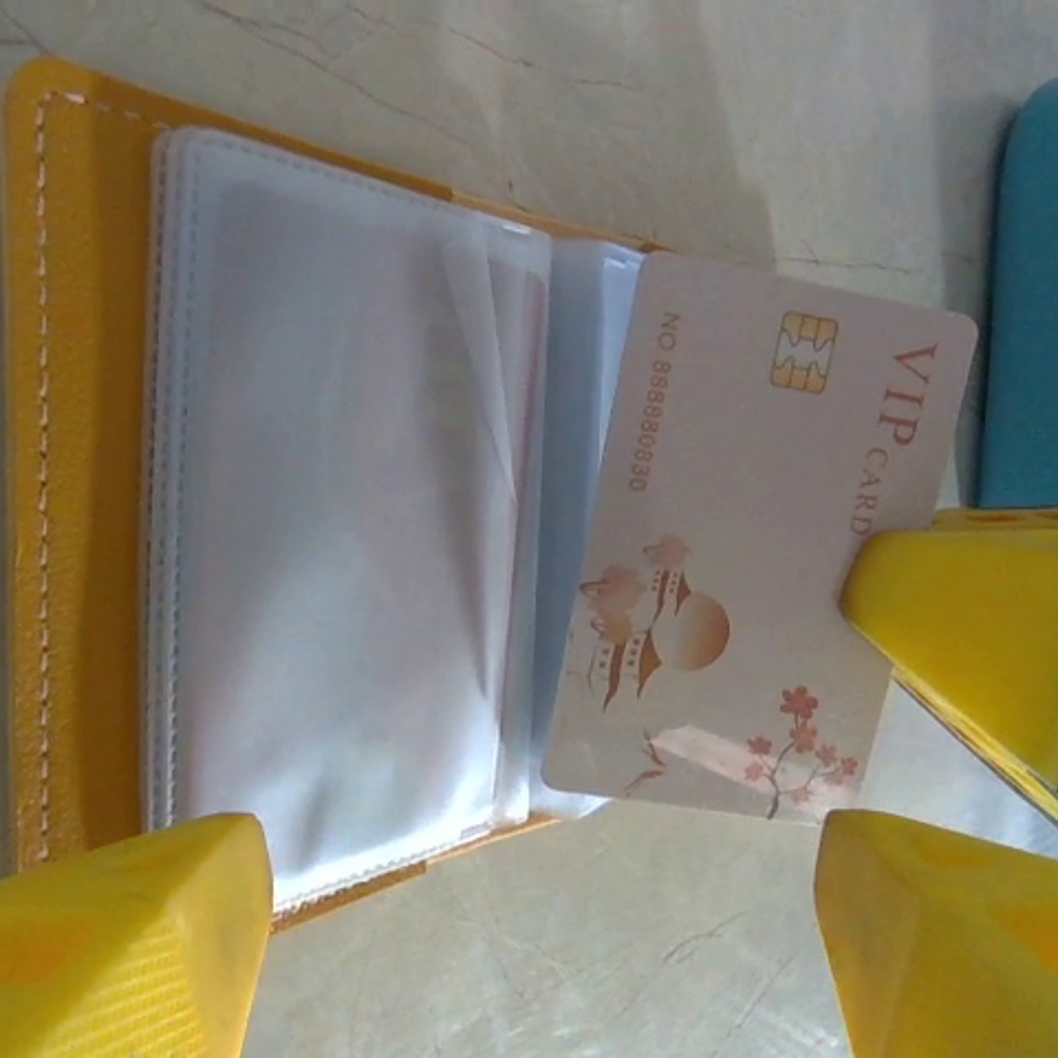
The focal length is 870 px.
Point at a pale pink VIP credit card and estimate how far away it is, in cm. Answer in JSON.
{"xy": [783, 417], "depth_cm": 13.3}
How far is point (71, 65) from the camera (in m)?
0.09
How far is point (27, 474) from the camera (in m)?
0.09
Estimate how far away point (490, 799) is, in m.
0.14
